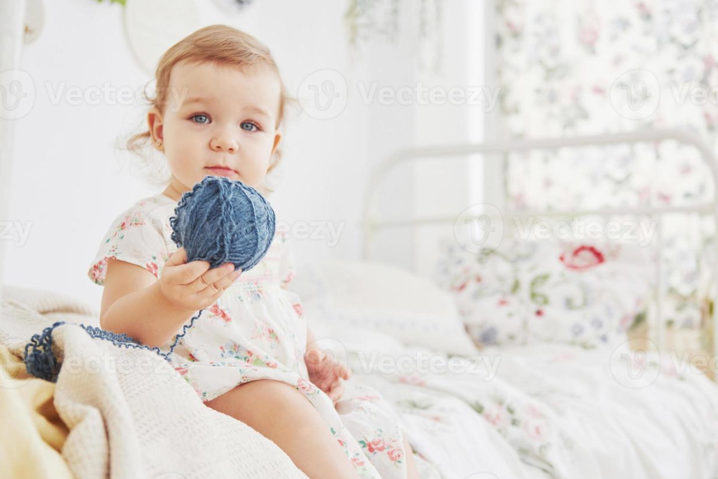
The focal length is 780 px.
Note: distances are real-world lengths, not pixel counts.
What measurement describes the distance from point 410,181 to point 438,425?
69.1 inches

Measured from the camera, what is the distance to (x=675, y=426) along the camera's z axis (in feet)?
4.98

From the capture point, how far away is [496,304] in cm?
216

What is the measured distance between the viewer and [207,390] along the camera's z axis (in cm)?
77

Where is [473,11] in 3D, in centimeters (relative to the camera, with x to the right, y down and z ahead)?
(43, -85, 294)

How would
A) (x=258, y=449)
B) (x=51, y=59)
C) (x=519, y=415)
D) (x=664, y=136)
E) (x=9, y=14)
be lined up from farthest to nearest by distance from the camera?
(x=664, y=136), (x=51, y=59), (x=519, y=415), (x=258, y=449), (x=9, y=14)

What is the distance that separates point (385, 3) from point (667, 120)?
1.06 metres

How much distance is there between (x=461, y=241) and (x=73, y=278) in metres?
1.44

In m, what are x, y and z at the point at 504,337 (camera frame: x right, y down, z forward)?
(0.39, 0.26, 2.10)

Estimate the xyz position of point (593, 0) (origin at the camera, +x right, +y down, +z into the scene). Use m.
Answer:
(0.81, -0.83, 2.72)

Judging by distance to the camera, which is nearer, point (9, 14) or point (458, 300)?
point (9, 14)

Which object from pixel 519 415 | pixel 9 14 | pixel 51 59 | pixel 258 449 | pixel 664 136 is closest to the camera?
pixel 9 14

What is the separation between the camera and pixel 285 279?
1.08 m

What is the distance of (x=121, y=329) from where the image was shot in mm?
752

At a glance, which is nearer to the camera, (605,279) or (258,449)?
(258,449)

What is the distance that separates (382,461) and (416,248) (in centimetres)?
197

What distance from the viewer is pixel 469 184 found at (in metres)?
2.92

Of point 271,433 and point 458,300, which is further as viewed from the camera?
point 458,300

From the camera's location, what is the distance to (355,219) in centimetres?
287

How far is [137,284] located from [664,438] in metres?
1.07

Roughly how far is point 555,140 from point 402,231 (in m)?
0.72

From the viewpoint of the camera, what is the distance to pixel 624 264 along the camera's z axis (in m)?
2.22

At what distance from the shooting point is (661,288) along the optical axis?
223 centimetres
